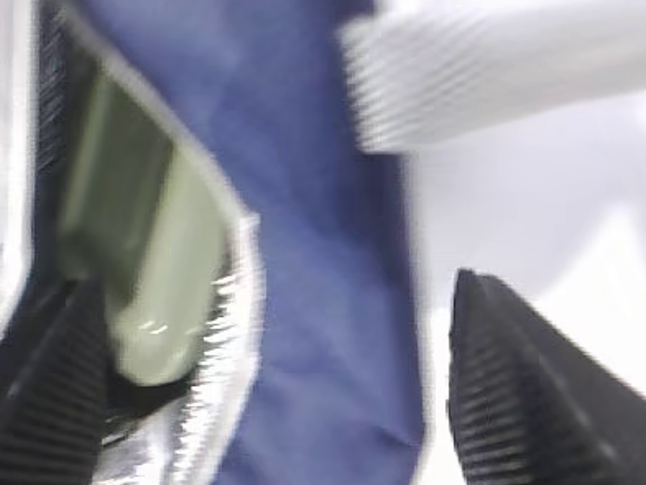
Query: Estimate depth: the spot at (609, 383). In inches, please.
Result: 3.6in
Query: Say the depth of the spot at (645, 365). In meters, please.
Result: 0.224m
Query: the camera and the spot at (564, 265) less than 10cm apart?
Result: no
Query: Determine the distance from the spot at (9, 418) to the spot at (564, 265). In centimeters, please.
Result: 16.4cm
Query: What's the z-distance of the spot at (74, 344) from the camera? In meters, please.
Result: 0.102m
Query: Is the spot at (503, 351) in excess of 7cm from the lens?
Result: yes
